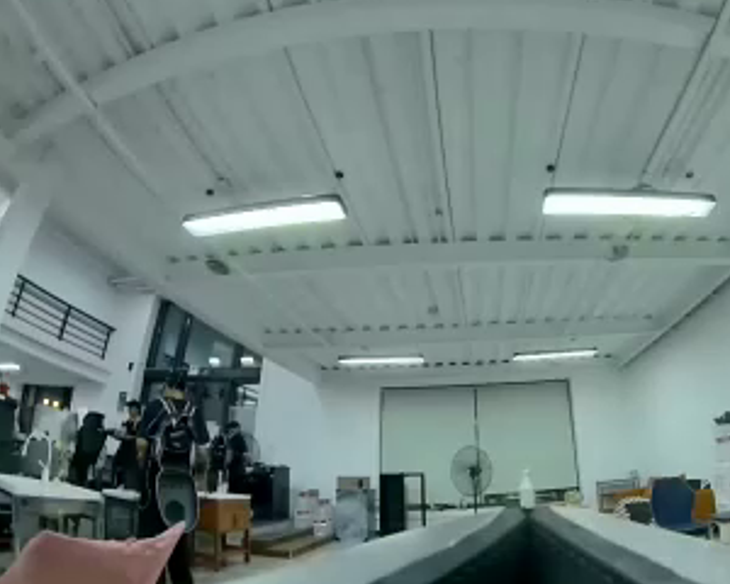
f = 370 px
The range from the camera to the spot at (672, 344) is 369.1 cm.
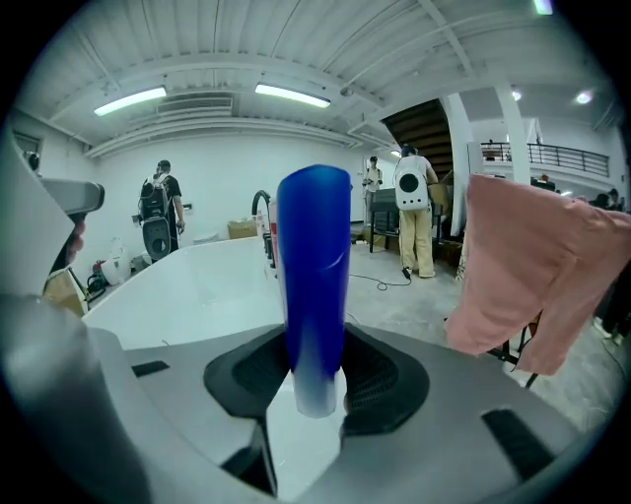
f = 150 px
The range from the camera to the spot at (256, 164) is 284.0 cm.
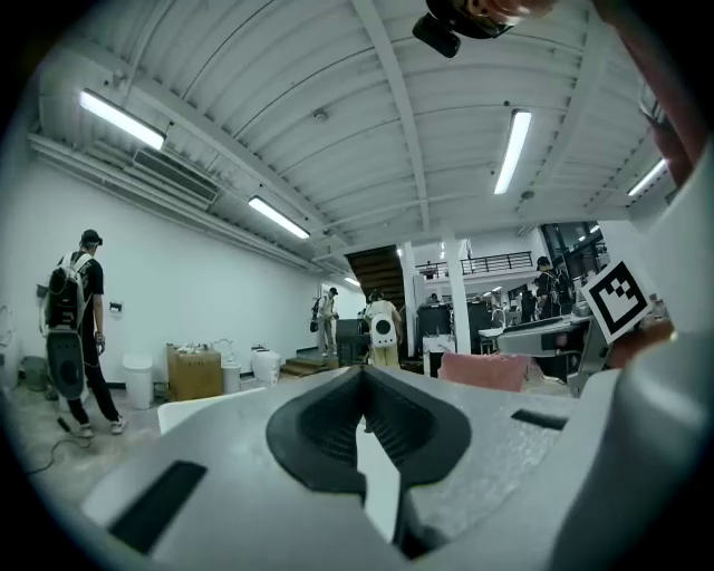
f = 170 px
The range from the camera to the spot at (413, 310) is 353.1 cm.
